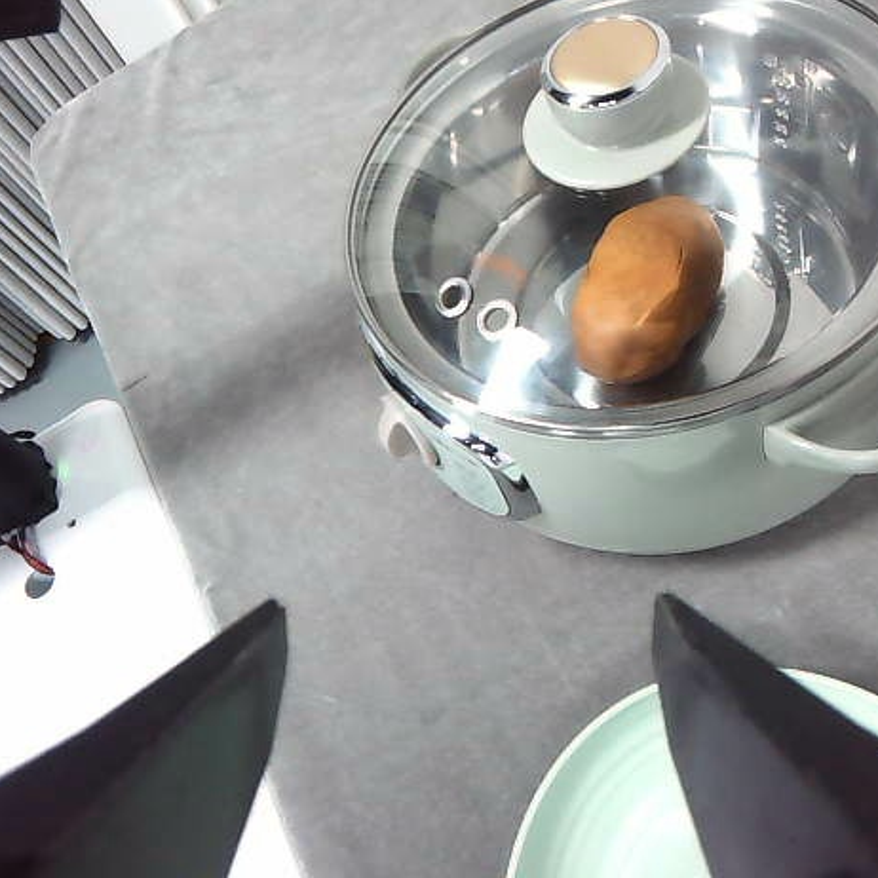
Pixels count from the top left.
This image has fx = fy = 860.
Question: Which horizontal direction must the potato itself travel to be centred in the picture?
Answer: left

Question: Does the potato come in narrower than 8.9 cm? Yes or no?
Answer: yes

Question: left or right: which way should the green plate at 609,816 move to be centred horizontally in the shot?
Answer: left

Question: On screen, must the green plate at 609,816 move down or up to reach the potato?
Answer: up

